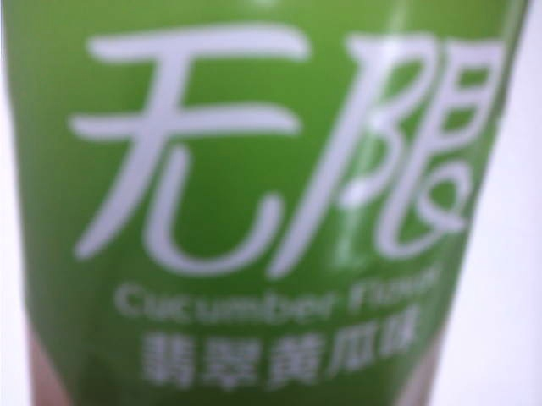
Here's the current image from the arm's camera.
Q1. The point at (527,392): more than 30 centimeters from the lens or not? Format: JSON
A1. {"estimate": false}

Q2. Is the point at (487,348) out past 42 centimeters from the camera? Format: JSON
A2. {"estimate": false}

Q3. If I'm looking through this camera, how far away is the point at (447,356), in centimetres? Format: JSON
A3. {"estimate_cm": 22.8}

